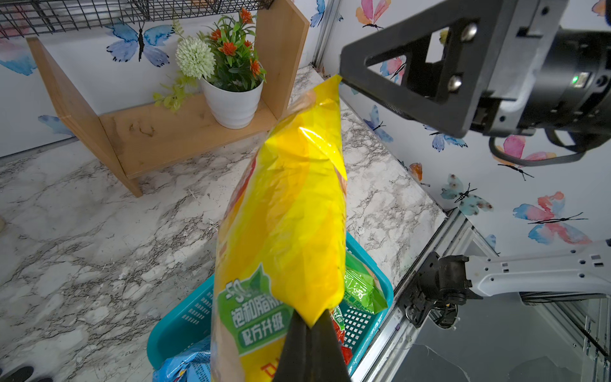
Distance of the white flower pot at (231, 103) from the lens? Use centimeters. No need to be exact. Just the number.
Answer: 42
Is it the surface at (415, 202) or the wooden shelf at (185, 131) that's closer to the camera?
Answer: wooden shelf at (185, 131)
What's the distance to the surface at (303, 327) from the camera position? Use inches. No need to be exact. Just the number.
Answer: 3
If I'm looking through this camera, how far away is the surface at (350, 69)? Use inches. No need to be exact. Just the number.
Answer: 5
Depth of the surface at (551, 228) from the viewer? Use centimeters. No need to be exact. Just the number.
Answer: 57
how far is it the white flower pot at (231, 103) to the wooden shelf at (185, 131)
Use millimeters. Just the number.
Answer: 133
